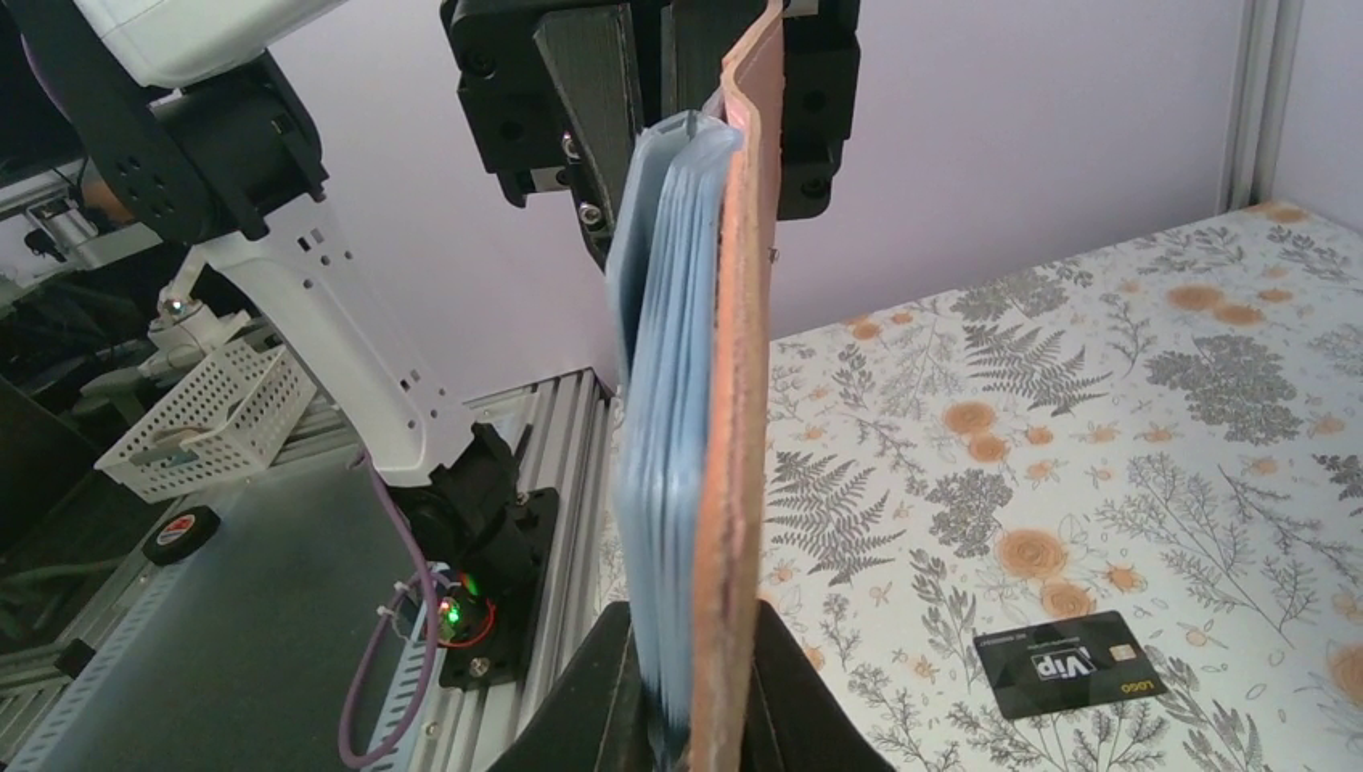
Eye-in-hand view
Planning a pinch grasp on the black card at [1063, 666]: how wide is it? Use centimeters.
About 4.9 centimeters, judging by the image.

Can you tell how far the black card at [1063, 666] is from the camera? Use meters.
I'd say 0.391 meters.

